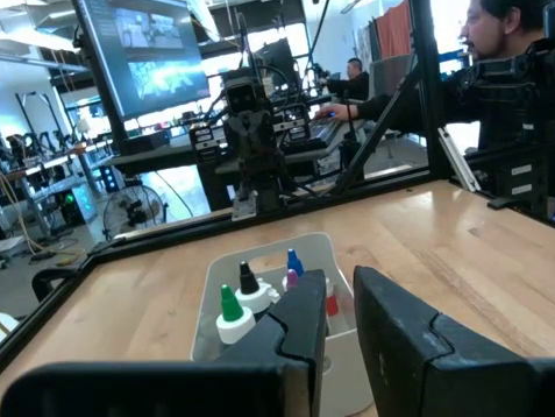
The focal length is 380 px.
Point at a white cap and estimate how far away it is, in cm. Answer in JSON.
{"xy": [232, 330], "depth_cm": 27.1}
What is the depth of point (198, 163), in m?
1.09
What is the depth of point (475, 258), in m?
0.47
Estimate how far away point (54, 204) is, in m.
4.22
